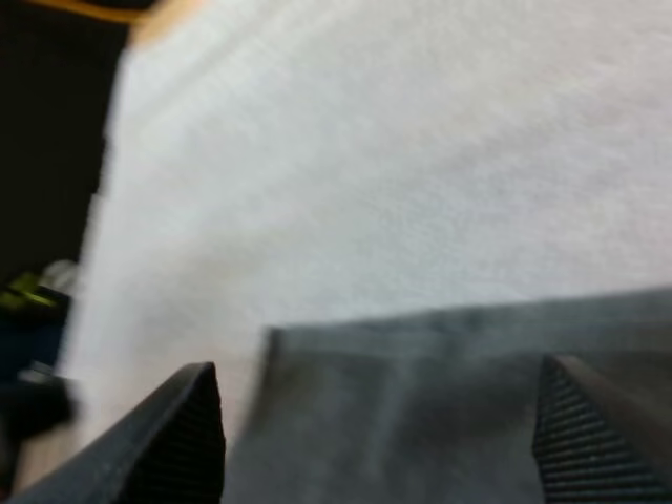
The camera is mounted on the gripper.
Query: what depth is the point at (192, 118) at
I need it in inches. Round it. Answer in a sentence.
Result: The camera sees the point at (192, 118) at a depth of 23 inches.
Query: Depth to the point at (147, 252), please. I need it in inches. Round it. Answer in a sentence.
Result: The z-distance from the camera to the point at (147, 252) is 23 inches.
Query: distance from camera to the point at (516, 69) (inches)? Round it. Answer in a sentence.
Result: The picture puts the point at (516, 69) at a depth of 13 inches.
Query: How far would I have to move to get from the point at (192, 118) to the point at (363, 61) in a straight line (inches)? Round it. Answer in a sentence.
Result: The estimated distance from the point at (363, 61) to the point at (192, 118) is 9 inches.
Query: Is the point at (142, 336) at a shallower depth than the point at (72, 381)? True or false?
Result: true
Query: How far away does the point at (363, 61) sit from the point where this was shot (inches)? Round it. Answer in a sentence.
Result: The point at (363, 61) lies at roughly 17 inches from the camera.
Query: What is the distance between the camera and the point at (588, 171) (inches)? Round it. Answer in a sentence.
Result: The camera is separated from the point at (588, 171) by 11 inches.
